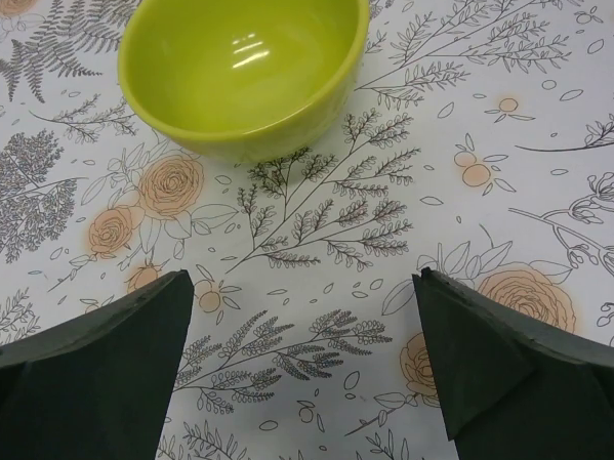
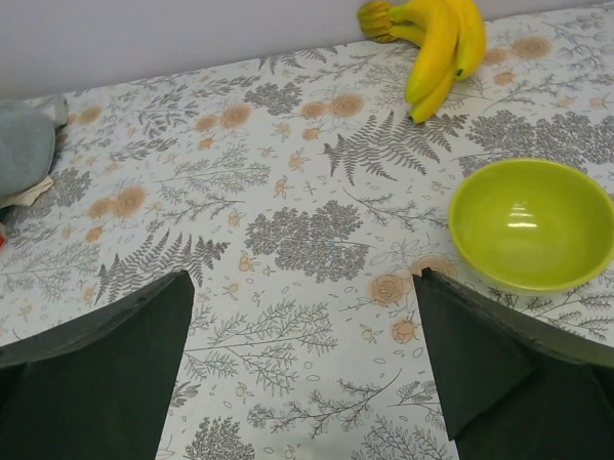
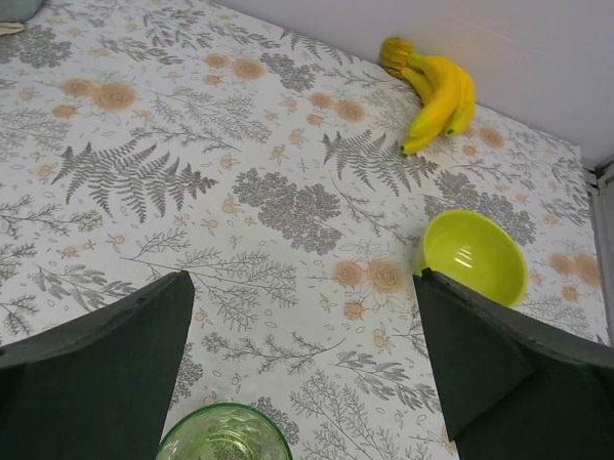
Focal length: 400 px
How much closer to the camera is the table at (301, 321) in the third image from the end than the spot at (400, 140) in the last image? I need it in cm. 34.9 cm.
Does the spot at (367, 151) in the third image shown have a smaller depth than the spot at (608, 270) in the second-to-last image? No.
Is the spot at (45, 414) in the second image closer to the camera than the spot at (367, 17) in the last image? Yes.
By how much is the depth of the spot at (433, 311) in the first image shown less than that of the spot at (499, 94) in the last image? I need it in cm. 45.8 cm.
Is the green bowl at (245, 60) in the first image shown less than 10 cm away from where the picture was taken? No.
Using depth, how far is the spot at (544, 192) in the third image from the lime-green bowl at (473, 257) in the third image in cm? 21.0 cm.
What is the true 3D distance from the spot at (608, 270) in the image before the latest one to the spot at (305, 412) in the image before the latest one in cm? 25.9 cm.
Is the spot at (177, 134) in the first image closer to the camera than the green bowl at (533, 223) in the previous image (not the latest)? Yes.
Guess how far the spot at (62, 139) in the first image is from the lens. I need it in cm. 24.7 cm.
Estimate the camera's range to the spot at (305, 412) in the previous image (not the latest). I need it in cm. 30.9 cm.
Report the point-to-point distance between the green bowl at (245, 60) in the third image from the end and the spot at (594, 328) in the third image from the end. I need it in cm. 19.7 cm.
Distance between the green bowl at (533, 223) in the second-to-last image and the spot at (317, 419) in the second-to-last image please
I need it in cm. 22.9 cm.
